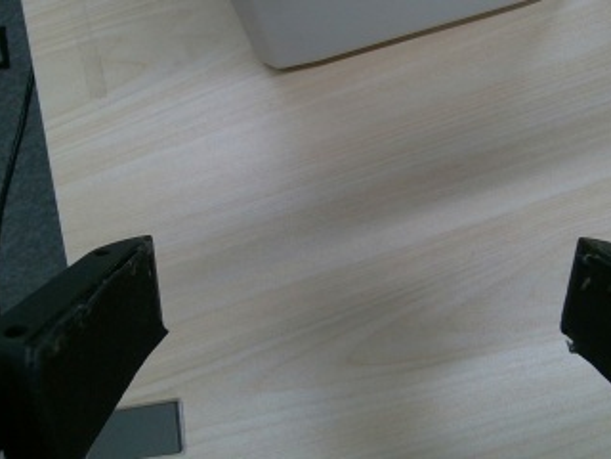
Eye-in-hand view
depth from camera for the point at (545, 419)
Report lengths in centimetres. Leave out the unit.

15.8

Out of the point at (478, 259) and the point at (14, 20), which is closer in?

point at (478, 259)

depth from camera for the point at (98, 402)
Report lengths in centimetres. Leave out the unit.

7.2

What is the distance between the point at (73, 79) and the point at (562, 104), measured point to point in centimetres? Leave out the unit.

24.2

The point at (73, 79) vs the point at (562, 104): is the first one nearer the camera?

No

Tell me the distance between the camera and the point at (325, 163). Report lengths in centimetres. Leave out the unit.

19.2

